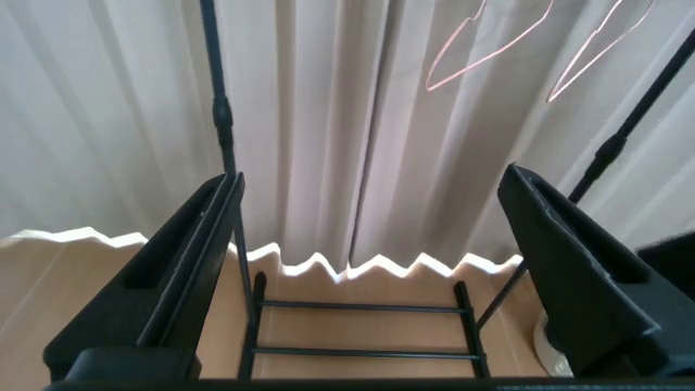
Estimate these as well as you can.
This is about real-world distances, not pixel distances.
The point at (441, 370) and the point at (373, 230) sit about 52 cm from each other.
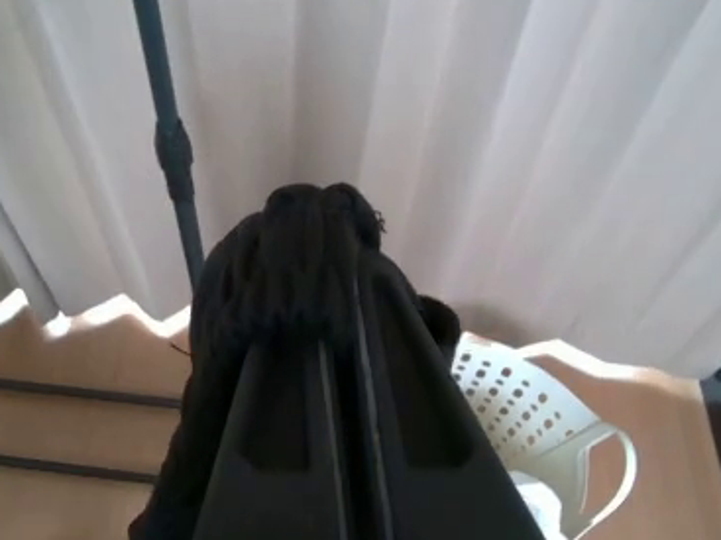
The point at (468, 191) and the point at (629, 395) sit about 71 cm from each other.
